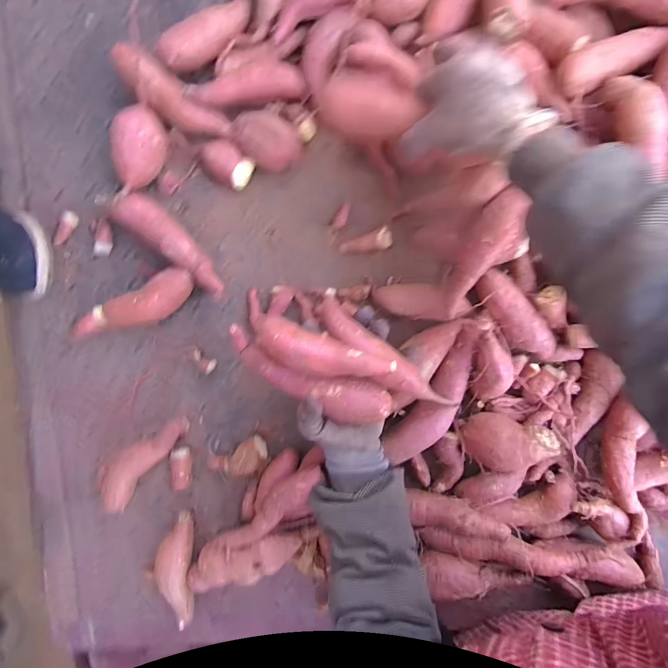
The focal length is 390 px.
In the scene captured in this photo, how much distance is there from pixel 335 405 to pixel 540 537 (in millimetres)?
335

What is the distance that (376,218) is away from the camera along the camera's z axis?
0.524m

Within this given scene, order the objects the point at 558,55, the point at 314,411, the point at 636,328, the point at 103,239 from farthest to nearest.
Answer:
1. the point at 103,239
2. the point at 558,55
3. the point at 314,411
4. the point at 636,328

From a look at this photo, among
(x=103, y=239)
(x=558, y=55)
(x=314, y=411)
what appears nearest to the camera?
(x=314, y=411)

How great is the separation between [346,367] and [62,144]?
510 millimetres

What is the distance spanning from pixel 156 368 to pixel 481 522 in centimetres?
46.7

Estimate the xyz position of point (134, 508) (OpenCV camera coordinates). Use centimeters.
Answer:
(-28.5, 24.9, 56.0)

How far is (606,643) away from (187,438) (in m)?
0.479

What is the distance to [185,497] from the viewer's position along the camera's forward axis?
1.803ft

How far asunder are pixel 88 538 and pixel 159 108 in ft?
1.933

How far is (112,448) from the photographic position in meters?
0.549

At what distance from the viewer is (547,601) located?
0.507 m

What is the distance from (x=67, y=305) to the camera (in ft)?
1.805

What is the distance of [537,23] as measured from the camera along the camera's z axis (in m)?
0.441

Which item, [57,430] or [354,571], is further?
[57,430]

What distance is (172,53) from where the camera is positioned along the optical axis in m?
0.475

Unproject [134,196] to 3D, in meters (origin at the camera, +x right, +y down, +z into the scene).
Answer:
(-0.256, -0.176, 0.503)

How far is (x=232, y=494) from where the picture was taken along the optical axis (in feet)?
1.743

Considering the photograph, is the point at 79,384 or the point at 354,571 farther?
the point at 79,384

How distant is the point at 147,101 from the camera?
1.575 feet

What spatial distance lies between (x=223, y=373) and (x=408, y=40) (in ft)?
1.578

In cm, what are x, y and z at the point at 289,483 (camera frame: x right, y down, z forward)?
(-5.3, 17.7, 46.3)
